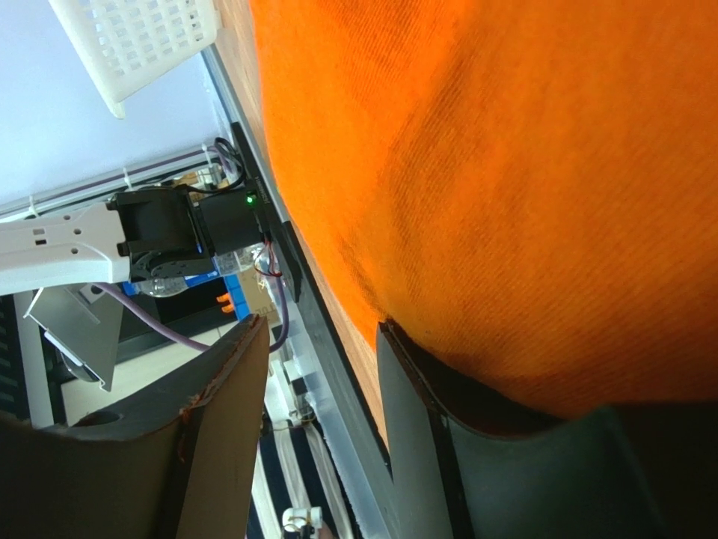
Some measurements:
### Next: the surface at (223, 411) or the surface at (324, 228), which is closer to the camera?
The surface at (223, 411)

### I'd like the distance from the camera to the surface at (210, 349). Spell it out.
Eleven centimetres

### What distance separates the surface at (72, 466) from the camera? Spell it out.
Four centimetres

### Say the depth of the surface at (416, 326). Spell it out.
Twelve centimetres

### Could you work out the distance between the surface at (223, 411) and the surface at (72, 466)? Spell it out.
Five centimetres

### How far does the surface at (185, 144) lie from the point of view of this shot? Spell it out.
Eighty centimetres

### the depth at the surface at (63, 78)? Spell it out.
Sixty centimetres

